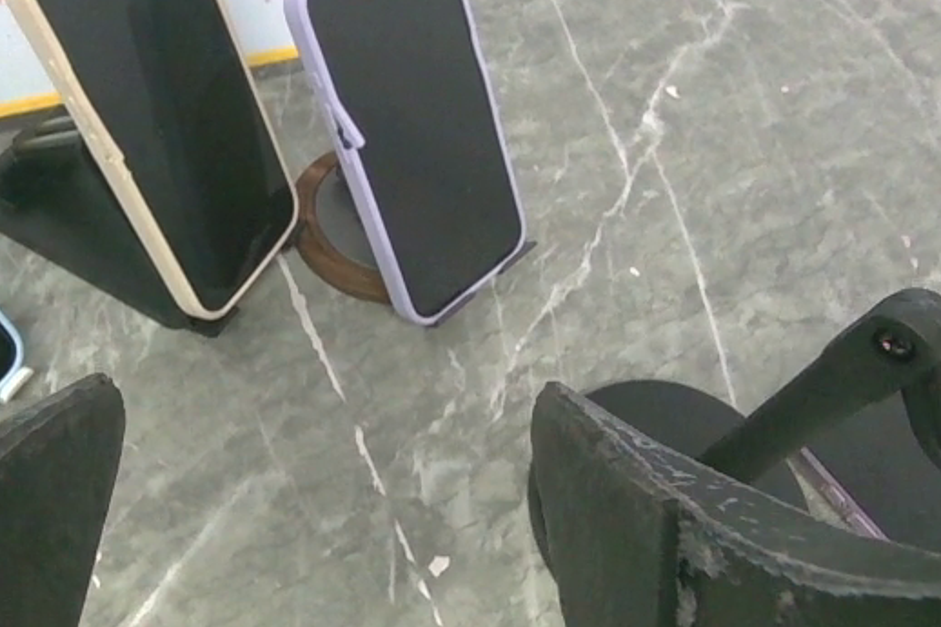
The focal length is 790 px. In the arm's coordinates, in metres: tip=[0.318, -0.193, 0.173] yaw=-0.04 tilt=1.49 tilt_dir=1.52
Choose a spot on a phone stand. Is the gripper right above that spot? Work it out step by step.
Phone stand: at (46, 204)
Going straight down, the gripper lands at: (285, 604)
Gap right in the image: about -0.116 m
Gap up in the image: about 0.159 m
Image right, in the arm's axes = (cos(yaw), sin(yaw)) = (cos(-0.04), sin(-0.04)) = (0.999, -0.040)
Image up, in the arm's axes = (-sin(yaw), cos(yaw)) = (0.040, 0.999)
Move = gap right * image right + gap up * image up = -0.116 * (0.999, -0.040) + 0.159 * (0.040, 0.999) = (-0.110, 0.163) m
Target = tip + move = (0.318, -0.193) + (-0.110, 0.163) = (0.208, -0.030) m
Distance to move = sqrt((-0.110)^2 + 0.163^2) = 0.197 m
Lined up (within 0.02 m)? 0.197 >= 0.02, so no
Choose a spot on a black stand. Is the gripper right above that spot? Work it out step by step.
Black stand: at (891, 460)
Going straight down, the gripper lands at: (285, 604)
Gap right in the image: about 0.255 m
Gap up in the image: about 0.065 m
Image right, in the arm's axes = (cos(yaw), sin(yaw)) = (cos(-0.04), sin(-0.04)) = (0.999, -0.040)
Image up, in the arm's axes = (-sin(yaw), cos(yaw)) = (0.040, 0.999)
Move = gap right * image right + gap up * image up = 0.255 * (0.999, -0.040) + 0.065 * (0.040, 0.999) = (0.257, 0.055) m
Target = tip + move = (0.318, -0.193) + (0.257, 0.055) = (0.575, -0.138) m
Distance to move = sqrt(0.257^2 + 0.055^2) = 0.263 m
Lined up (within 0.02 m)? 0.263 >= 0.02, so no
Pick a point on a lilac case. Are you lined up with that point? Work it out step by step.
Lilac case: at (309, 42)
Going straight down, the gripper lands at: (285, 604)
Gap right in the image: about -0.007 m, after correcting for the viewing angle (in raw pixels, the point is right of the landing spot)
Gap up in the image: about 0.154 m
Image right, in the arm's axes = (cos(yaw), sin(yaw)) = (cos(-0.04), sin(-0.04)) = (0.999, -0.040)
Image up, in the arm's axes = (-sin(yaw), cos(yaw)) = (0.040, 0.999)
Move = gap right * image right + gap up * image up = -0.007 * (0.999, -0.040) + 0.154 * (0.040, 0.999) = (-0.001, 0.154) m
Target = tip + move = (0.318, -0.193) + (-0.001, 0.154) = (0.317, -0.039) m
Distance to move = sqrt((-0.001)^2 + 0.154^2) = 0.154 m
Lined up (within 0.02 m)? 0.154 >= 0.02, so no
